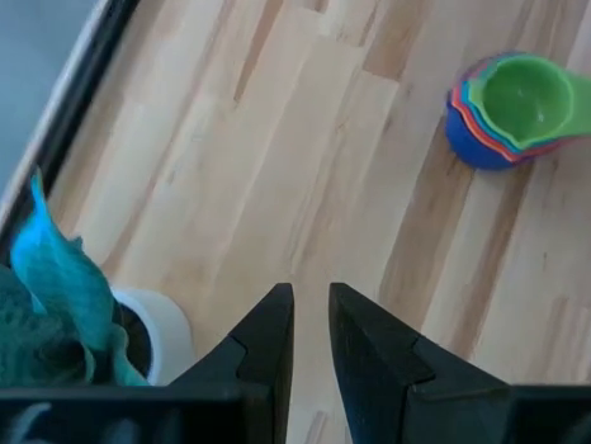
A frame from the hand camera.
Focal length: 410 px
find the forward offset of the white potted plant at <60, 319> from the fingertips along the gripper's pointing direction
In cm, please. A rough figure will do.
roughly 10 centimeters
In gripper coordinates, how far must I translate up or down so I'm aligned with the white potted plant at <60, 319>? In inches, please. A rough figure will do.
3 inches down
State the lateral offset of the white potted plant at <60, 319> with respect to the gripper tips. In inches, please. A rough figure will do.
5 inches to the left
